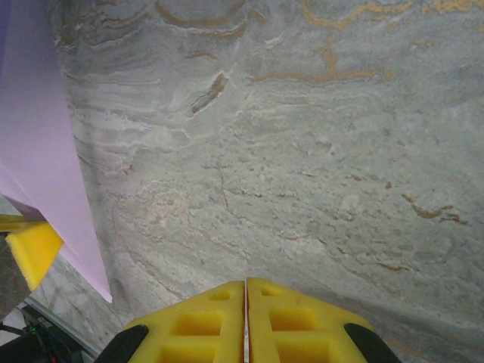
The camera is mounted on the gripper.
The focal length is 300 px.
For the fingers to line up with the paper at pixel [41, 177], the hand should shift 120 millimeters left.
